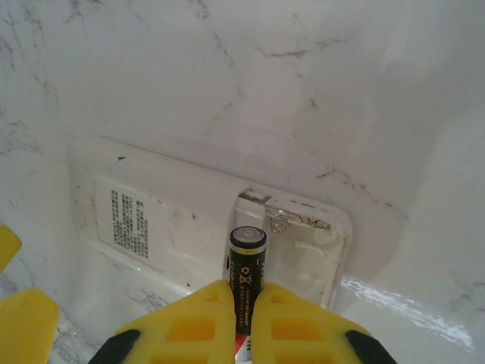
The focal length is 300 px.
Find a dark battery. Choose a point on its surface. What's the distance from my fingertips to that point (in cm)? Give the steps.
Where the fingertips would meet: pixel (244, 299), depth ≈ 9.3 cm
Dark battery: pixel (248, 239), depth ≈ 8.1 cm
Ahead = object depth - fingertip depth = 8.1 - 9.3 = -1.2 cm
Right of the fingertips ≈ 0.1 cm
Down from the fingertips ≈ -2.1 cm
Straight-line distance = sqrt(ahead^2 + right^2 + down^2) = sqrt((-1.2)^2 + 0.1^2 + (-2.1)^2) = 2.4 cm
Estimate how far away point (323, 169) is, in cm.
9.7
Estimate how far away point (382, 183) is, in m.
0.09
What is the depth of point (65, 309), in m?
0.21
